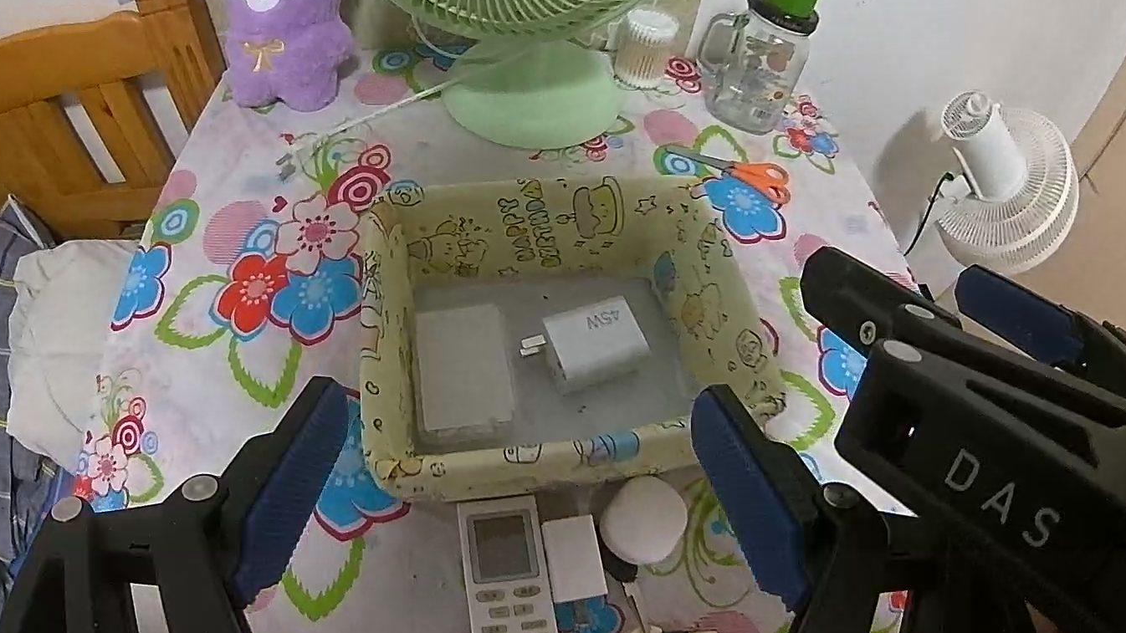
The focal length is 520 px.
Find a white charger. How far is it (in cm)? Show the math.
Position in the image: (590, 339)
Opposite edges: (547, 359), (639, 326)
Size in pixels = sqrt((639 - 547)**2 + (359 - 326)**2) = 98 px
Real size ~ 6.0 cm
Depth = focal length * real size / size in pixels = 520 * 6.0 / 98 = 31.8 cm
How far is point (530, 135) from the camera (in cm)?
44.7
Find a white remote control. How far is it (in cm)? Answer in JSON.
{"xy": [514, 603], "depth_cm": 21.9}
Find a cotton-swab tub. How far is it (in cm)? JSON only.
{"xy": [646, 44], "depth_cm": 47.3}
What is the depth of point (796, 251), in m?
0.396
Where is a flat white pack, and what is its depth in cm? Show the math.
Position in the image: (464, 373)
Opposite edges: (418, 376), (512, 368)
Size in pixels = sqrt((512 - 418)**2 + (376 - 368)**2) = 94 px
Real size ~ 5.4 cm
Depth = focal length * real size / size in pixels = 520 * 5.4 / 94 = 29.9 cm
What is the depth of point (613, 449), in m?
0.200
